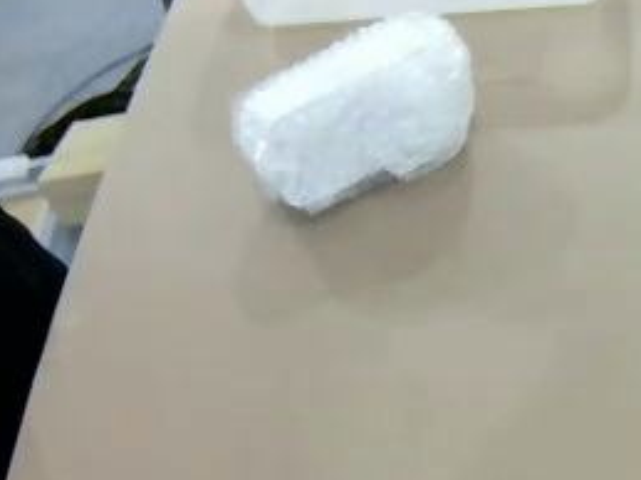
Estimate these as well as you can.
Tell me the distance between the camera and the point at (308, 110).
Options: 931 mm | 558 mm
558 mm
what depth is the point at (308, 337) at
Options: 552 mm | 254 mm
552 mm
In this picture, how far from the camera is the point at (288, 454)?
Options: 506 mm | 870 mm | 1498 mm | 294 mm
506 mm
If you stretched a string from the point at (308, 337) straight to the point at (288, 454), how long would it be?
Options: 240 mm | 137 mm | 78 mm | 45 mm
78 mm
